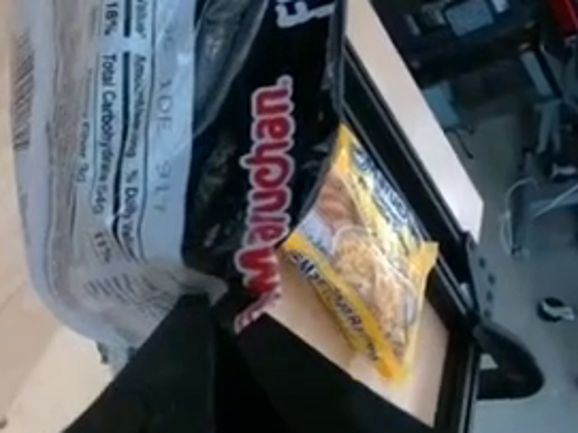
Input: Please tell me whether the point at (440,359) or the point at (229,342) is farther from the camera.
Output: The point at (440,359)
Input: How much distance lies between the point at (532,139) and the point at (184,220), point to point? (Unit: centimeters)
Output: ~404.8 cm
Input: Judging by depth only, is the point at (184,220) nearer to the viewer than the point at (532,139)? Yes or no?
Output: Yes
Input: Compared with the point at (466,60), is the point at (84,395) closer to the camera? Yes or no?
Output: Yes
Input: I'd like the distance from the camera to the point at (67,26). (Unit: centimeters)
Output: ~11.2 cm
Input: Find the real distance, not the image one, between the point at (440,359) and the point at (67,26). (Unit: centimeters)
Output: ~50.0 cm
